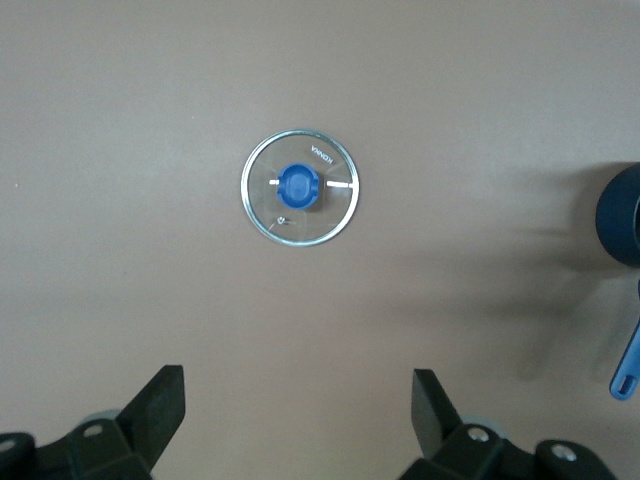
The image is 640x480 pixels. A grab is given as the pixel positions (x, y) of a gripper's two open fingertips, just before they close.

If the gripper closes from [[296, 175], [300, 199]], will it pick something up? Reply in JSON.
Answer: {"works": false, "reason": "too_narrow"}

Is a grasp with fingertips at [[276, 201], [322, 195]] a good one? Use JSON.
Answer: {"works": true}

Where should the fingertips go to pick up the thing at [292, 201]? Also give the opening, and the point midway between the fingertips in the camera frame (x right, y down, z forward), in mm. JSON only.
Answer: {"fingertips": [[284, 212], [313, 161]], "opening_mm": 82, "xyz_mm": [-35, -81, 550]}

